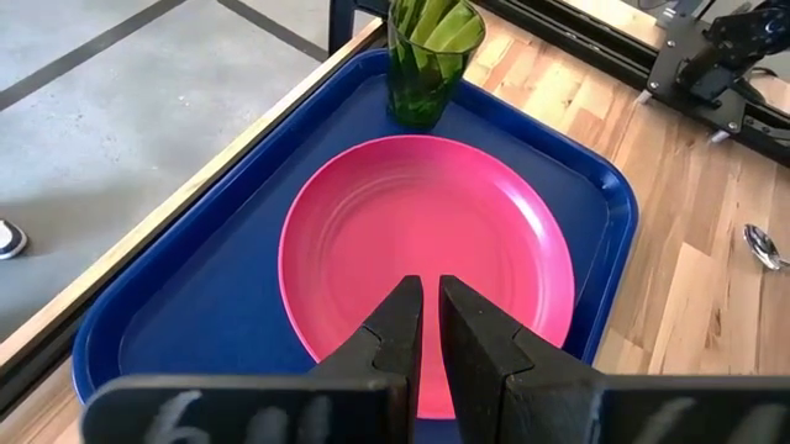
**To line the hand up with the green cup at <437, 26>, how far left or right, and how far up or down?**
Right by 29 millimeters, then up by 108 millimeters

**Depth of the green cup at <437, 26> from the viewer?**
407 millimeters

